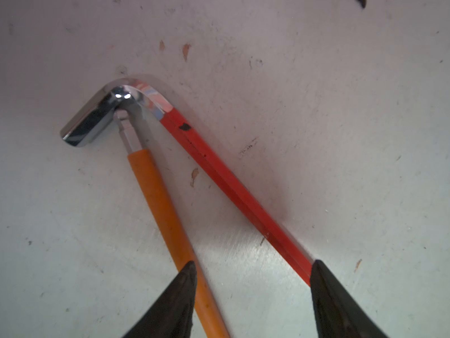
[request] In the camera's image, would moving the orange-sleeved hex key @ (161,205) straight to the left head it toward the red-sleeved chrome hex key @ (234,187)? Return JSON.
[reply] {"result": "no"}
[request] A person stands across from the camera looking straight at it. To that person, is the red-sleeved chrome hex key @ (234,187) on the left or right side of the orange-sleeved hex key @ (161,205)? Return JSON.
[reply] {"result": "left"}
